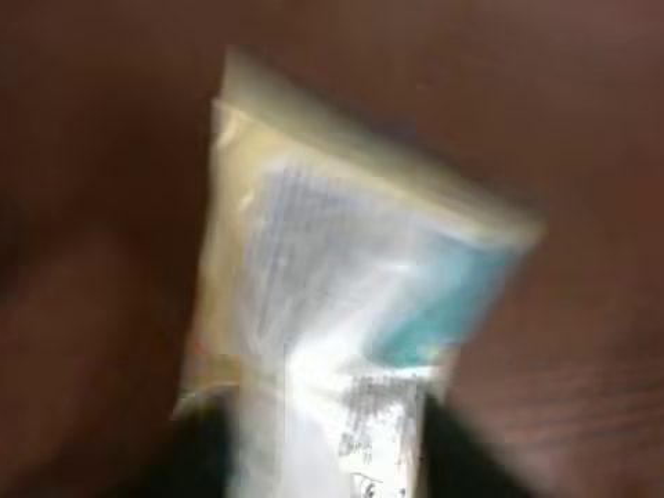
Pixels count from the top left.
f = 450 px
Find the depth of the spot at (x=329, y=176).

9.3 in

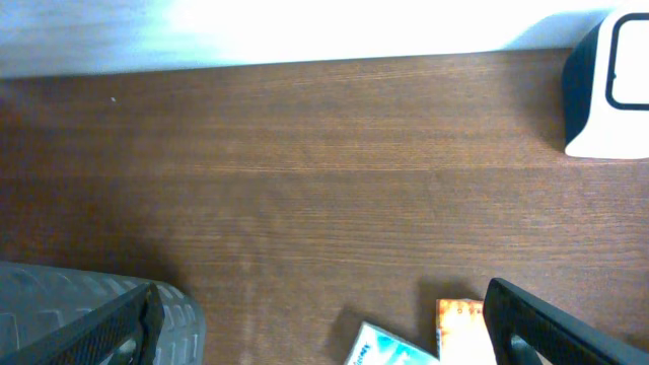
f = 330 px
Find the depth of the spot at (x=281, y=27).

14.8 in

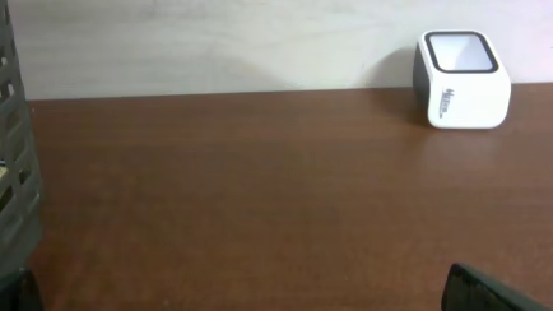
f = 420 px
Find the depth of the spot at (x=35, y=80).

24.3 in

